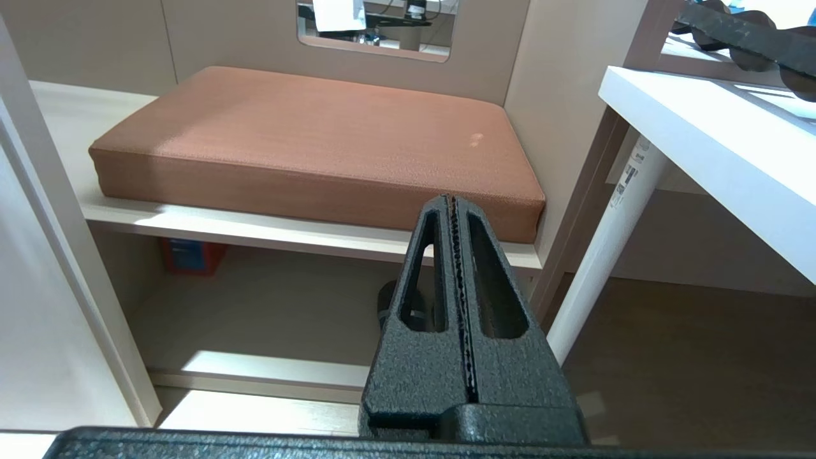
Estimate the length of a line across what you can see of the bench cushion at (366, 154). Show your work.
Physical size ~ 67.8 cm
Endpoints: (115, 125), (534, 174)
Size in pixels = sqrt((534 - 115)**2 + (174 - 125)**2) = 422 px
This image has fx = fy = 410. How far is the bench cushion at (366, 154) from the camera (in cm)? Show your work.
Distance from the camera = focal length * physical size / size in pixels = 410 * 67.8 / 422 = 65.9 cm
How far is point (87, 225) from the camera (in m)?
0.544
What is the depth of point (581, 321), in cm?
59.4
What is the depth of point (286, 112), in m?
0.761
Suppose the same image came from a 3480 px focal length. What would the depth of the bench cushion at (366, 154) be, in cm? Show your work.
Distance from the camera = focal length * physical size / size in pixels = 3480 * 67.8 / 422 = 559.1 cm
